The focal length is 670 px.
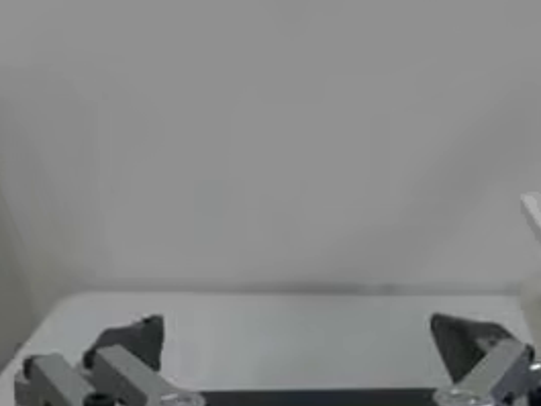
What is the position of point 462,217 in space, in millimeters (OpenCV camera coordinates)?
(186, 13, 655)

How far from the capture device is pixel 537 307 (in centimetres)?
35.7

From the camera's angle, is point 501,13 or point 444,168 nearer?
point 501,13

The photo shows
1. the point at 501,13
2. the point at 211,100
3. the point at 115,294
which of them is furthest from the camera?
the point at 115,294

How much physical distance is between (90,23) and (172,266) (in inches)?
10.04

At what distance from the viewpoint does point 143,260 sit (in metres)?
0.699

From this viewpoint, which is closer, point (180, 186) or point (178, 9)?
point (178, 9)

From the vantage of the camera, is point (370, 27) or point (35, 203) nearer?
point (370, 27)

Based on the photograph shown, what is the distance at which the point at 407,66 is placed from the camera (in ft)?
2.010

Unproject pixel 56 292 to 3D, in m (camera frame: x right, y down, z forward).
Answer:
(-0.229, 0.095, 0.719)

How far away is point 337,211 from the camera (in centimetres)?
66.3

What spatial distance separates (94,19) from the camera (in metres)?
0.624

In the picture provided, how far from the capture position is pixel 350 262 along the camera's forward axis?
2.227 feet

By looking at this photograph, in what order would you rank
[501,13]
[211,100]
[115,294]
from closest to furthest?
[501,13]
[211,100]
[115,294]

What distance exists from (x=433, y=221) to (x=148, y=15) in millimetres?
337

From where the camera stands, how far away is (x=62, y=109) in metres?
0.655

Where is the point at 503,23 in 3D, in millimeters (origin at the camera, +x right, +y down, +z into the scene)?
(208, -161, 593)

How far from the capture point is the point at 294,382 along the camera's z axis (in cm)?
53.7

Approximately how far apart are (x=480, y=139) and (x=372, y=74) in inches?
4.70

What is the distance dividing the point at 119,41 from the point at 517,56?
368 mm

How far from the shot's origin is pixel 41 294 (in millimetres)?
722

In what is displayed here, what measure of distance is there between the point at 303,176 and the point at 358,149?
0.194 ft

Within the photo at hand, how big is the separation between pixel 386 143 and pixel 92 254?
1.055 feet
